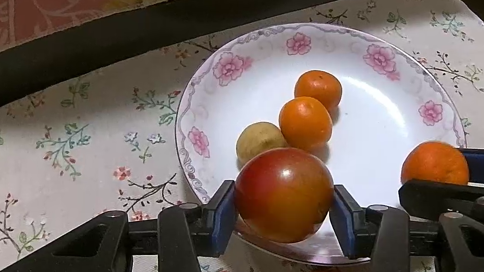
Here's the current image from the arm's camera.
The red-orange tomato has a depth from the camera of 5.0 inches.
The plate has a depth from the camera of 10.1 inches.
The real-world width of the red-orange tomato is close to 1.6 inches.
